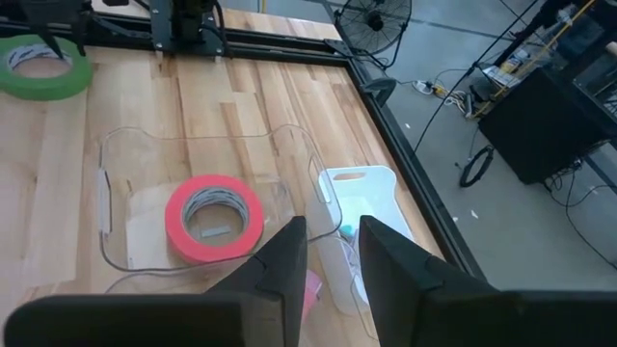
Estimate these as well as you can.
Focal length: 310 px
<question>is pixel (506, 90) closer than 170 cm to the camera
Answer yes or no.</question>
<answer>no</answer>
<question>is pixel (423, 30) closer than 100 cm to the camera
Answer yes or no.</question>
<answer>no</answer>
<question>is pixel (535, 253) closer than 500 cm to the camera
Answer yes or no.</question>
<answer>yes</answer>
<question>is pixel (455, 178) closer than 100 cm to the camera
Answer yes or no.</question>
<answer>no</answer>
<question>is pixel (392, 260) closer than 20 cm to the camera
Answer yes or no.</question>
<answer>yes</answer>
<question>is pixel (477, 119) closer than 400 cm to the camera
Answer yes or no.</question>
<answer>yes</answer>
